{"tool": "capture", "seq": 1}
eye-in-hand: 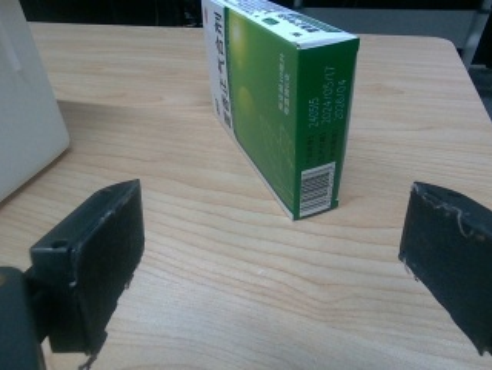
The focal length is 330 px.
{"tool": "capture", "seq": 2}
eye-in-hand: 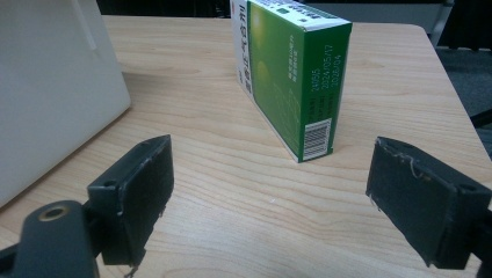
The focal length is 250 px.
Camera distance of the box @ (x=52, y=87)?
About 16.9 centimeters
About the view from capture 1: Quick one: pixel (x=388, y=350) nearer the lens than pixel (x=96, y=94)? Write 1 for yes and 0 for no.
1
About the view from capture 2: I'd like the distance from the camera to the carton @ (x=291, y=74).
About 14.6 centimeters
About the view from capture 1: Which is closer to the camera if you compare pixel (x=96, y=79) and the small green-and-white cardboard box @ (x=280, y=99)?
The small green-and-white cardboard box @ (x=280, y=99)
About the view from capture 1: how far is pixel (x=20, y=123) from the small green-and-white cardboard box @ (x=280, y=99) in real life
About 15.5 centimeters
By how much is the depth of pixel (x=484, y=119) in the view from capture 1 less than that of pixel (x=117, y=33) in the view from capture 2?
22.2 centimeters
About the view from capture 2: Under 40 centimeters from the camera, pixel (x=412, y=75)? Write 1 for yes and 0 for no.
1
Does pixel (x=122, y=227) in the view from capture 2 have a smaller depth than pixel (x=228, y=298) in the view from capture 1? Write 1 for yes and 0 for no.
1
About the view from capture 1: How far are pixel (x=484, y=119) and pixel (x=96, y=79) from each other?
About 36.0 centimeters
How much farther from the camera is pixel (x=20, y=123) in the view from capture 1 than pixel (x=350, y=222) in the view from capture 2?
5.6 centimeters
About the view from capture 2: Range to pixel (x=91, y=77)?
About 19.4 centimeters
